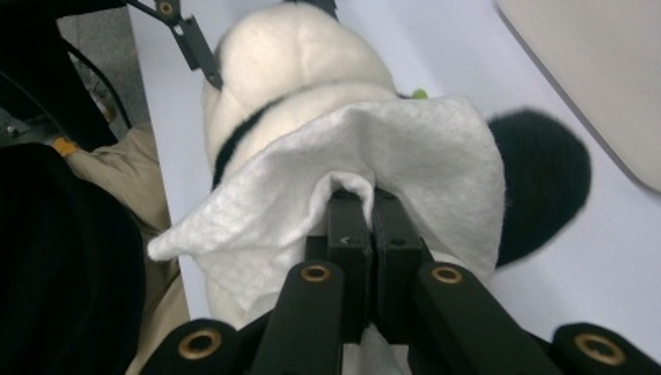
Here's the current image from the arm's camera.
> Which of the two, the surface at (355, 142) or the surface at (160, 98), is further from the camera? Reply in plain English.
The surface at (160, 98) is further.
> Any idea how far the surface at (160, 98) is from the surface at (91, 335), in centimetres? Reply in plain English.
About 22.1 centimetres.
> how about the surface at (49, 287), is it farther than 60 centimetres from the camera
no
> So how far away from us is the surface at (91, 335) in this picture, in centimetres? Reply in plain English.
Close to 30.6 centimetres.
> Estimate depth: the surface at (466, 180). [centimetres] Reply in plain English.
About 9.6 centimetres from the camera.
